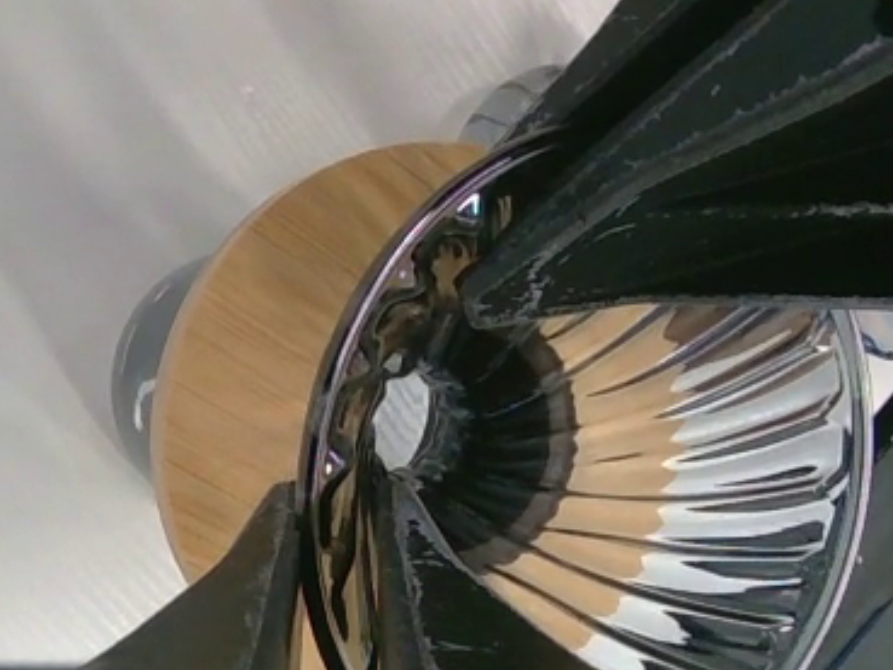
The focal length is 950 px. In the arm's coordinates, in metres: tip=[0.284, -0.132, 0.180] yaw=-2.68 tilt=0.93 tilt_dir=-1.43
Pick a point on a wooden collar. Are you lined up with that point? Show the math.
Wooden collar: pixel (262, 320)
Spot straight below the gripper: (342, 502)
Error right in the picture ≈ -0.001 m
Error up in the picture ≈ 0.031 m
Picture right, in the arm's axes = (cos(yaw), sin(yaw)) = (cos(-2.68), sin(-2.68)) = (-0.895, -0.445)
Picture up, in the arm's axes = (-sin(yaw), cos(yaw)) = (0.445, -0.895)
Move = error right × picture right + error up × picture up = -0.001 × (-0.895, -0.445) + 0.031 × (0.445, -0.895) = (0.015, -0.027) m
Target = tip + move = (0.284, -0.132) + (0.015, -0.027) = (0.299, -0.159) m
Length of the move = √(0.015² + (-0.027)²) = 0.031 m
Lined up (within 0.02 m)? 0.031 ≥ 0.02, so no
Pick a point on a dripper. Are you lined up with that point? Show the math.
Dripper: pixel (661, 482)
Spot straight below the gripper: (342, 502)
Error right in the picture ≈ 0.073 m
Error up in the picture ≈ -0.002 m
Picture right, in the arm's axes = (cos(yaw), sin(yaw)) = (cos(-2.68), sin(-2.68)) = (-0.895, -0.445)
Picture up, in the arm's axes = (-sin(yaw), cos(yaw)) = (0.445, -0.895)
Move = error right × picture right + error up × picture up = 0.073 × (-0.895, -0.445) + (-0.002) × (0.445, -0.895) = (-0.066, -0.031) m
Target = tip + move = (0.284, -0.132) + (-0.066, -0.031) = (0.218, -0.163) m
Length of the move = √((-0.066)² + (-0.031)²) = 0.073 m
Lined up (within 0.02 m)? 0.073 ≥ 0.02, so no
